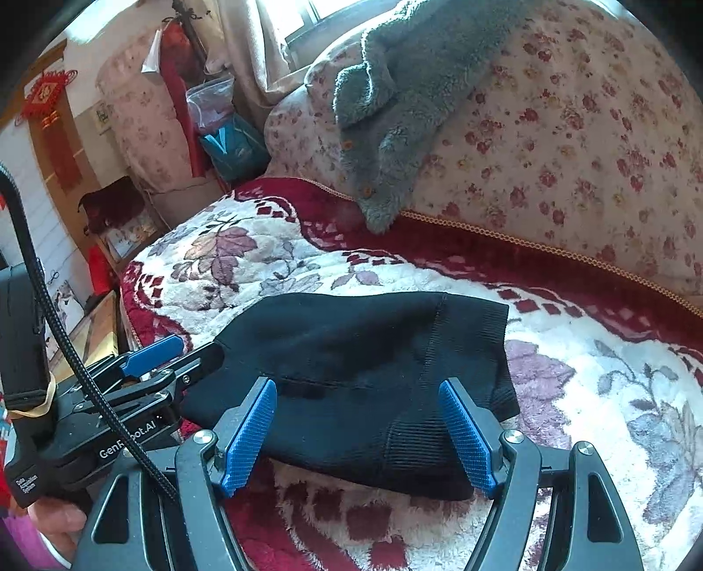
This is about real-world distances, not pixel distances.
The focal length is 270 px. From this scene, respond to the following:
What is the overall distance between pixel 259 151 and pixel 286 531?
1109mm

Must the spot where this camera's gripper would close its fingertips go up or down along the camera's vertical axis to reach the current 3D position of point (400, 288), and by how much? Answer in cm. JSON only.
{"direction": "up", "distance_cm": 6.6}

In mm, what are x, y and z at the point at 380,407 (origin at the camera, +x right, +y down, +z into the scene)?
(16, 58, 156)

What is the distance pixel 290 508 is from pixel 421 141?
510 millimetres

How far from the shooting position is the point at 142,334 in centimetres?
37.4

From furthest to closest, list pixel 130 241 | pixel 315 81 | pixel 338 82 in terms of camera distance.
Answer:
1. pixel 130 241
2. pixel 315 81
3. pixel 338 82

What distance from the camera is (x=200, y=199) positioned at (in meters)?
1.120

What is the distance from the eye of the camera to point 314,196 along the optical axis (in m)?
0.559

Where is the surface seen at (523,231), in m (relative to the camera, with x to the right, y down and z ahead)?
(0.247, -0.117, 0.328)

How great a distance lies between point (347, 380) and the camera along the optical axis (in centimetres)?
18.4

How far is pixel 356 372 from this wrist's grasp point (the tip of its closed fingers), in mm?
57

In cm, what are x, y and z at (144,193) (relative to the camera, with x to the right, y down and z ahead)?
(-105.9, -60.2, 96.5)

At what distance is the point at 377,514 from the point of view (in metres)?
0.149

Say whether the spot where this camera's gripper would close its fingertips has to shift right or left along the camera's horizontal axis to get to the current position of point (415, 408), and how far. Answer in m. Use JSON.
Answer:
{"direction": "right", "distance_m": 0.034}

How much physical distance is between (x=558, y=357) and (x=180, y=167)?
155.0 cm

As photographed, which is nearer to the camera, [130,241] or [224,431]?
[224,431]

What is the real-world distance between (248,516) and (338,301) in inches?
8.01

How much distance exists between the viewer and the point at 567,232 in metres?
0.281

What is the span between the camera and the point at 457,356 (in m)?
0.165

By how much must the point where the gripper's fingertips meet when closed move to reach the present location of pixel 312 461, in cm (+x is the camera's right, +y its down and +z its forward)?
(-2.4, 4.7, 0.4)

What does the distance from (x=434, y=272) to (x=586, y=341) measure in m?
0.214

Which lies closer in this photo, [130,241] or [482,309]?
[482,309]

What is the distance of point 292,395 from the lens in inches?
7.38

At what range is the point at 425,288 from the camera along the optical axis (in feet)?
1.067

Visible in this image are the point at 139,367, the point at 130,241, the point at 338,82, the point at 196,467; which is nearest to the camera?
the point at 196,467

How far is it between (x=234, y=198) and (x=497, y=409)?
0.724 m

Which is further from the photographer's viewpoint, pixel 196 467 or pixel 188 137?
pixel 188 137
